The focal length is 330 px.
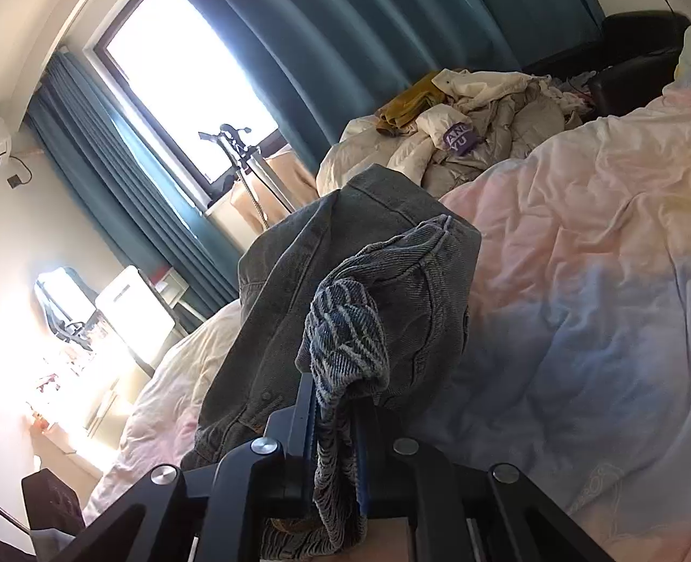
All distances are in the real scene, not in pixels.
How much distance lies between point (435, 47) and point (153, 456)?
1604 millimetres

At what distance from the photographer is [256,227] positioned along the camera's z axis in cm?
156.7

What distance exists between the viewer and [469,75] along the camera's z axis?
86.6 cm

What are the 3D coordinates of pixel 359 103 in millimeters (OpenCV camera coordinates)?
(67, -762, 1270)

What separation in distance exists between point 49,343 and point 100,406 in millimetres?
486

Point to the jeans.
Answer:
[350, 279]

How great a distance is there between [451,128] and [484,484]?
0.926 m

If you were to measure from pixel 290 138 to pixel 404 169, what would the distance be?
2.143 feet

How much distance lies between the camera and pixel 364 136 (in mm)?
1137

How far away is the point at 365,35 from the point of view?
109.6cm

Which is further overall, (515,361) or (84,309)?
(84,309)

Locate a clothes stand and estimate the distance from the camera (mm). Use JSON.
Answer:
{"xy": [243, 160], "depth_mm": 1248}

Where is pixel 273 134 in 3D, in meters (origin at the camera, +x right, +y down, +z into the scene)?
(-0.348, -0.732, 1.503)

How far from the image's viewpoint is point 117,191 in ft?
5.048

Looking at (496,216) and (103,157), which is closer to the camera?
(496,216)

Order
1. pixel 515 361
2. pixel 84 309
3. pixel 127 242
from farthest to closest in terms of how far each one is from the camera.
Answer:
1. pixel 127 242
2. pixel 84 309
3. pixel 515 361

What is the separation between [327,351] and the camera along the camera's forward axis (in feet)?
0.358

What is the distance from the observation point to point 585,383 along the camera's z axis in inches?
7.51

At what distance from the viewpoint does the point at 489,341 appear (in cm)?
28.2
